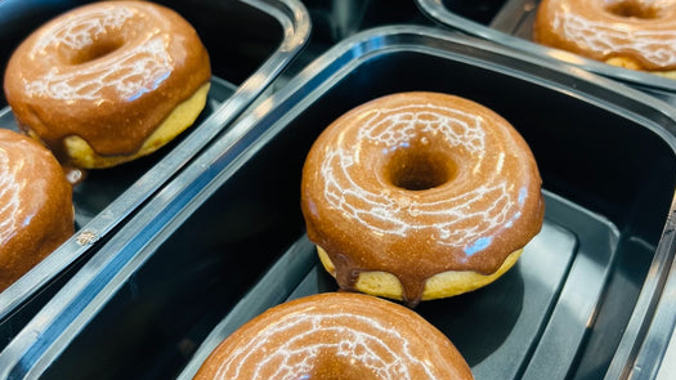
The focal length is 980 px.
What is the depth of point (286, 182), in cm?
36.9
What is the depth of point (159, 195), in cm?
32.4
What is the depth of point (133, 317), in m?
0.315
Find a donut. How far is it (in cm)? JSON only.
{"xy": [420, 197], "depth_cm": 33.5}
